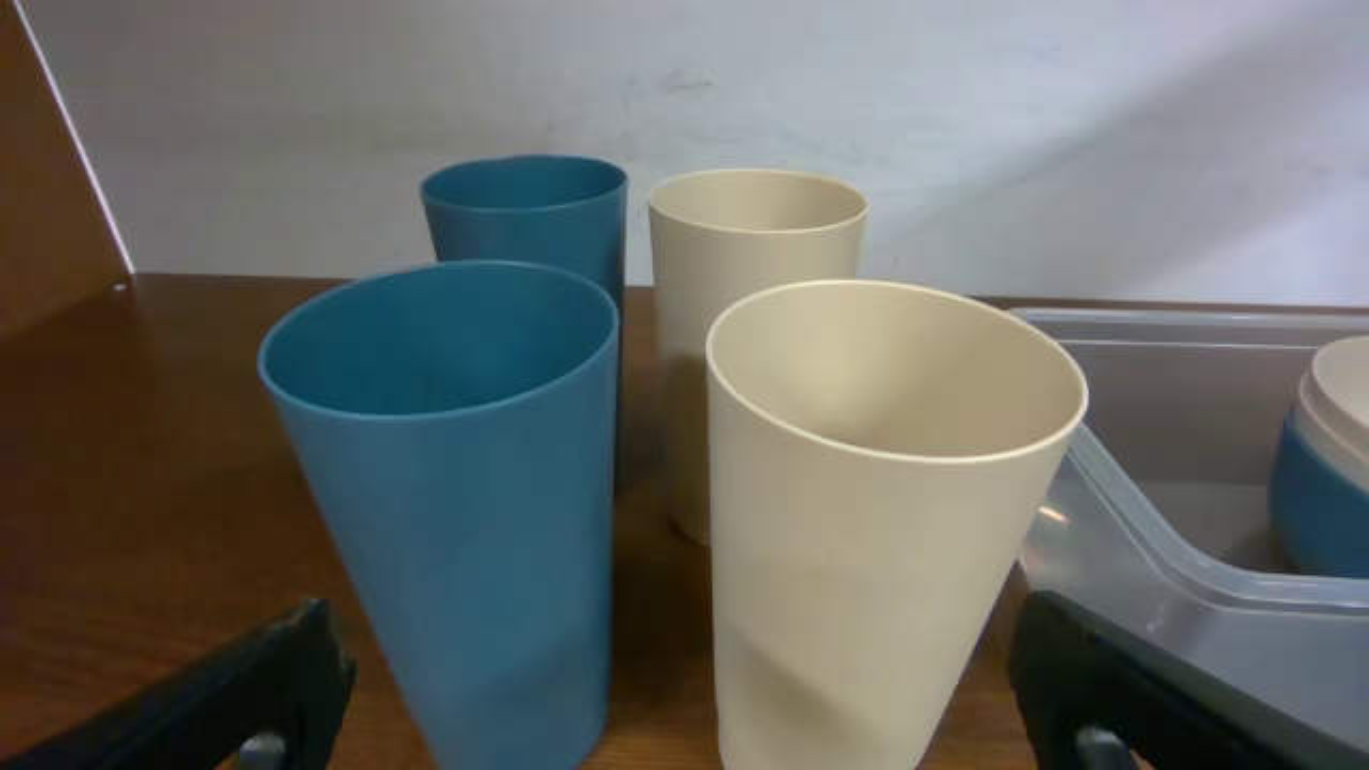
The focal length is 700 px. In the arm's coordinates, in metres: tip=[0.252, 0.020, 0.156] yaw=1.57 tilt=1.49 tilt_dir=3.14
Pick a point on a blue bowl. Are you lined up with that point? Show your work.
Blue bowl: at (1318, 503)
Where the gripper would land, going straight down: below the image
Gap right in the image ≈ 0.280 m
Gap up in the image ≈ 0.169 m
Image right, in the arm's axes = (cos(yaw), sin(yaw)) = (cos(1.57), sin(1.57)) = (0.001, 1.000)
Image up, in the arm's axes = (-sin(yaw), cos(yaw)) = (-1.000, 0.001)
Move = gap right × image right + gap up × image up = 0.280 × (0.001, 1.000) + 0.169 × (-1.000, 0.001) = (-0.169, 0.280) m
Target = tip + move = (0.252, 0.020) + (-0.169, 0.280) = (0.083, 0.300) m
Distance to move = √((-0.169)² + 0.280²) = 0.327 m
Lined up (within 0.02 m)? 0.327 ≥ 0.02, so no
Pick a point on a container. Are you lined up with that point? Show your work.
Container: at (1151, 546)
Where the gripper would land, going straight down: below the image
Gap right in the image ≈ 0.151 m
Gap up in the image ≈ 0.099 m
Image right, in the arm's axes = (cos(yaw), sin(yaw)) = (cos(1.57), sin(1.57)) = (0.001, 1.000)
Image up, in the arm's axes = (-sin(yaw), cos(yaw)) = (-1.000, 0.001)
Move = gap right × image right + gap up × image up = 0.151 × (0.001, 1.000) + 0.099 × (-1.000, 0.001) = (-0.099, 0.151) m
Target = tip + move = (0.252, 0.020) + (-0.099, 0.151) = (0.153, 0.171) m
Distance to move = √((-0.099)² + 0.151²) = 0.181 m
Lined up (within 0.02 m)? 0.181 ≥ 0.02, so no
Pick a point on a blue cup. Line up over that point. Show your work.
Blue cup: at (439, 371)
Where the gripper would land, going straight down: below the image
Gap right in the image ≈ -0.081 m
Gap up in the image ≈ 0.136 m
Image right, in the arm's axes = (cos(yaw), sin(yaw)) = (cos(1.57), sin(1.57)) = (0.001, 1.000)
Image up, in the arm's axes = (-sin(yaw), cos(yaw)) = (-1.000, 0.001)
Move = gap right × image right + gap up × image up = -0.081 × (0.001, 1.000) + 0.136 × (-1.000, 0.001) = (-0.136, -0.081) m
Target = tip + move = (0.252, 0.020) + (-0.136, -0.081) = (0.116, -0.061) m
Distance to move = √((-0.136)² + (-0.081)²) = 0.158 m
Lined up to begin with (within 0.02 m)? 0.158 ≥ 0.02, so no
